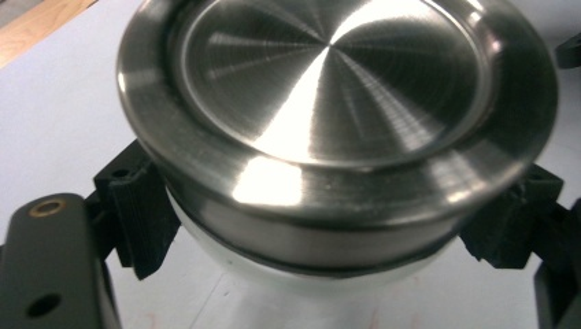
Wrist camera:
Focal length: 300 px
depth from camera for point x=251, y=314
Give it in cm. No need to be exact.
About 18 cm
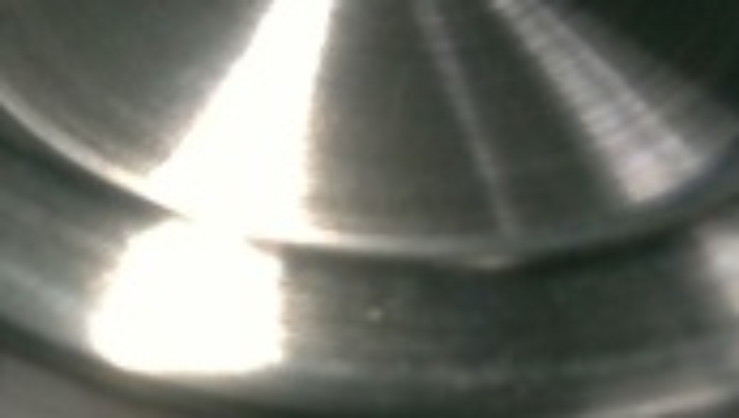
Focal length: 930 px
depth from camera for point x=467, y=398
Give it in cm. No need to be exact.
About 5 cm
